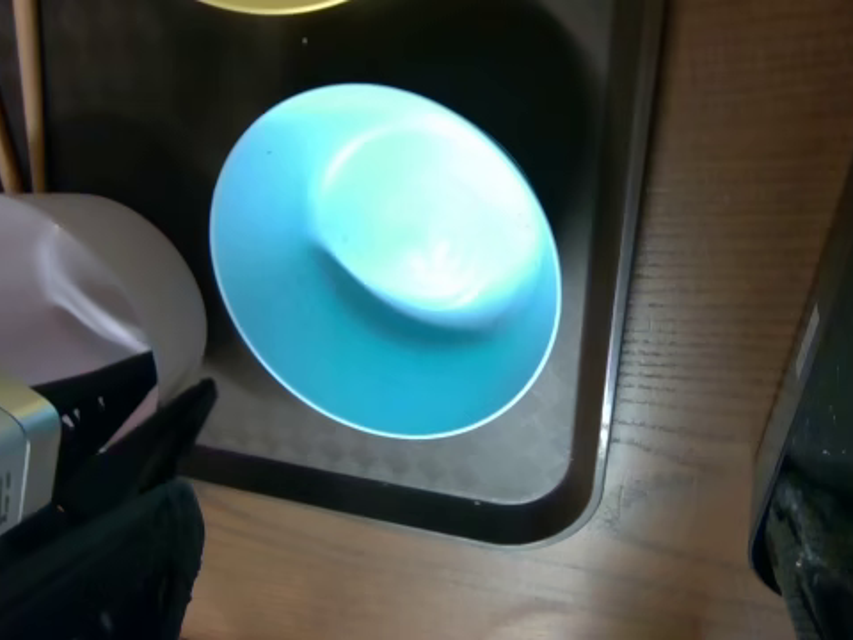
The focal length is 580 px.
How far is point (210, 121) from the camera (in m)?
0.227
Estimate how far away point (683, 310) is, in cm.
21.2
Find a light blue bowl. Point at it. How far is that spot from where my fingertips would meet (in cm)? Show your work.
Where the fingertips would meet: pixel (471, 529), depth ≈ 9.5 cm
Light blue bowl: pixel (413, 370), depth ≈ 22.9 cm
Ahead = object depth - fingertip depth = 22.9 - 9.5 = 13.4 cm
Right of the fingertips ≈ -2.3 cm
Down from the fingertips ≈ -1.4 cm
Total distance = √(ahead² + right² + down²) = √(13.4² + (-2.3)² + (-1.4)²) = 13.7 cm
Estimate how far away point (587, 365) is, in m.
0.229
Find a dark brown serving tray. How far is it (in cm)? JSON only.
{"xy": [167, 70], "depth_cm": 22.2}
